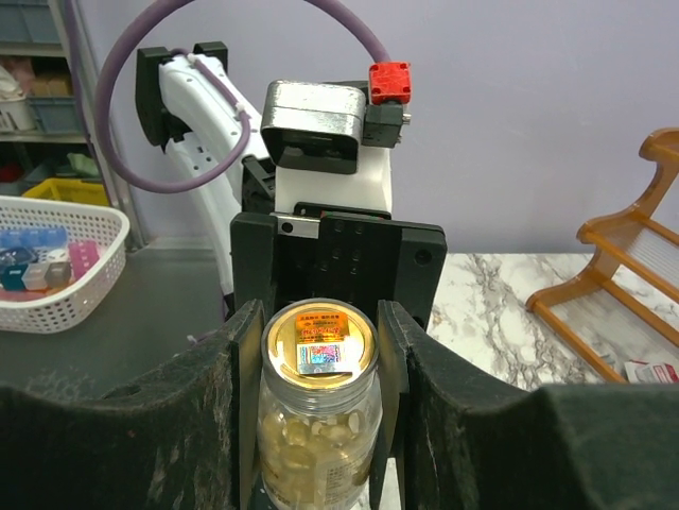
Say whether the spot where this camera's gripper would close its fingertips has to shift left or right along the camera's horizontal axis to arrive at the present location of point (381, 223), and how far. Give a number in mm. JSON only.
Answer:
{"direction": "right", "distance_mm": 26}

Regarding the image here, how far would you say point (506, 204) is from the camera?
81.0 cm

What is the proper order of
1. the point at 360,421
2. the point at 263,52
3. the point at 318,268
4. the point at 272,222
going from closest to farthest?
the point at 360,421
the point at 272,222
the point at 318,268
the point at 263,52

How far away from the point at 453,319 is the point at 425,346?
609 millimetres

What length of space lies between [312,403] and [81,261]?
694mm

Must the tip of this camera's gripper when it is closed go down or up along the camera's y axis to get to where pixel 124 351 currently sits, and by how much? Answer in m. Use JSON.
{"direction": "down", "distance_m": 0.115}

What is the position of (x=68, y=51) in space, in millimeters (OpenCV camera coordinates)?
(-379, -285, 573)

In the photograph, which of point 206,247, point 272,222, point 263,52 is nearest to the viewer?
point 272,222

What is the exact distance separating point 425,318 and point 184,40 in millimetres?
595

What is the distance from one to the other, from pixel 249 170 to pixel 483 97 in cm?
49.4

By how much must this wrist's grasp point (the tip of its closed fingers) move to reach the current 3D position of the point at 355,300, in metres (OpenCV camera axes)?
(0.014, 0.004, 0.072)

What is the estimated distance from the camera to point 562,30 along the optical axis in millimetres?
625

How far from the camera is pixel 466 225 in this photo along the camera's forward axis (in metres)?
0.832

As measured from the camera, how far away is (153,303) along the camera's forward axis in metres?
0.665

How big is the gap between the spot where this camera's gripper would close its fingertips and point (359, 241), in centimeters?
6.4

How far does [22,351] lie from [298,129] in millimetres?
622

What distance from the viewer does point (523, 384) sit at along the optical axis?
0.589 metres

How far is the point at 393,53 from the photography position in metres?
0.628

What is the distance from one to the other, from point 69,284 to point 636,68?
966 mm

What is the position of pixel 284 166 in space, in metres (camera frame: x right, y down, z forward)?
(-0.028, -0.045, 0.206)

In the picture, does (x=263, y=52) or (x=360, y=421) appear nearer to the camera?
(x=360, y=421)

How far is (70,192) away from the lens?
6.416ft

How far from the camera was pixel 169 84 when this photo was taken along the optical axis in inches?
16.64

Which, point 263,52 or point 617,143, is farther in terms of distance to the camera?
point 617,143

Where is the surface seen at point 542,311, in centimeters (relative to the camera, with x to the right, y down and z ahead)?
(32.5, 8.8, 67.1)

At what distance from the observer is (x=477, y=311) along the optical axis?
69.7cm

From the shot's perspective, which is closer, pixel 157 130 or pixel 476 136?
pixel 157 130
